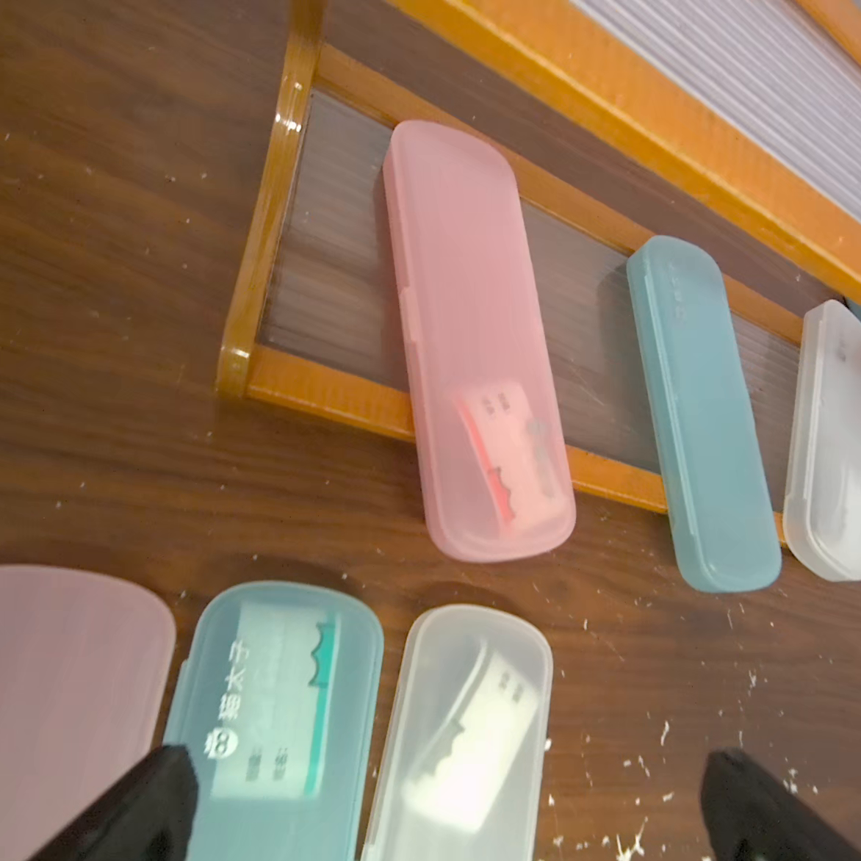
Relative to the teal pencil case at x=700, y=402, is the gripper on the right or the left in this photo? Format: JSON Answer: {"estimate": "left"}
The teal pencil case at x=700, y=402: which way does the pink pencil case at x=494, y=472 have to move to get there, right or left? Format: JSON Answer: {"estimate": "right"}
